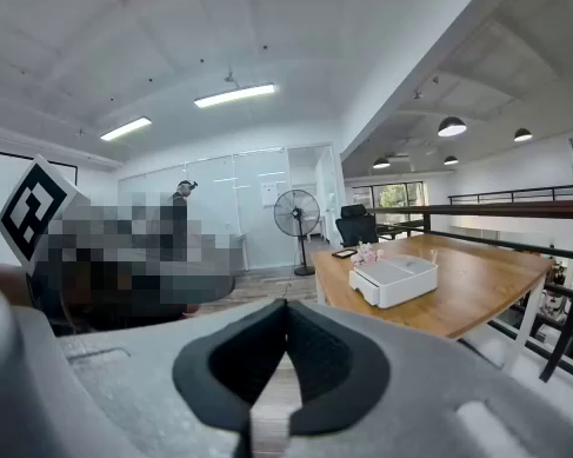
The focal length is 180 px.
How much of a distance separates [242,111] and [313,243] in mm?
3621

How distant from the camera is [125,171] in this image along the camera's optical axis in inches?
143.35

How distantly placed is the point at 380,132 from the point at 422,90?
2.088m

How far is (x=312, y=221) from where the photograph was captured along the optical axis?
3233mm

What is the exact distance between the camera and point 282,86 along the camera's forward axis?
2.924 m

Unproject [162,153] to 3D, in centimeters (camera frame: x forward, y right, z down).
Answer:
(356.4, -302.2, -179.6)

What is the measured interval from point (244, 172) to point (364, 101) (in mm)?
2585

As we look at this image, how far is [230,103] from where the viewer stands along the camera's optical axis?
3.129 m

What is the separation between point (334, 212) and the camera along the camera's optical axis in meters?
3.848

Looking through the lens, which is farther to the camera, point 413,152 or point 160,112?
point 413,152

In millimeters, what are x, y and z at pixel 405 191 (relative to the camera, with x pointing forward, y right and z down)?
(5520, 4189, -1258)

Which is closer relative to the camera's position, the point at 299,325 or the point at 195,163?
the point at 299,325

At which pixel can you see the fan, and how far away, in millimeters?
[298,217], 3146 millimeters

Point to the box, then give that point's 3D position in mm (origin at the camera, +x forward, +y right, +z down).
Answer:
(397, 281), at (521, 357, 176)

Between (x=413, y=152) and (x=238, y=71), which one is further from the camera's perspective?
(x=413, y=152)

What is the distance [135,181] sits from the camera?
368.0 centimetres

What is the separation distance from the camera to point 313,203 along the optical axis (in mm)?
3223

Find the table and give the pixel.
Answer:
[480,292]

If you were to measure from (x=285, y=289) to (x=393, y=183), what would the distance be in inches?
208.33

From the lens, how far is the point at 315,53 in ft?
7.319
